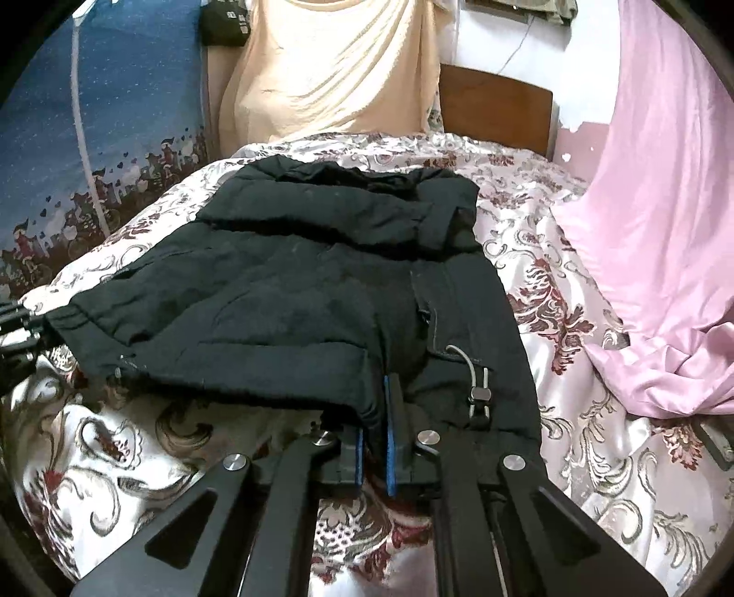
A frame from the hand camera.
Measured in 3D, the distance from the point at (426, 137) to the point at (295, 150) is 85 cm.
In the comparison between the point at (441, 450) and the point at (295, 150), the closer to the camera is the point at (441, 450).
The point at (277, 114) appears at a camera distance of 110 cm.
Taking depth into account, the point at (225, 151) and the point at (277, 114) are 41 cm apart.
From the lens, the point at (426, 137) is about 132 cm away.
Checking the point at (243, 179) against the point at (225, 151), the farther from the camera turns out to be the point at (225, 151).
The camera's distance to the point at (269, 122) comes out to 112 cm.
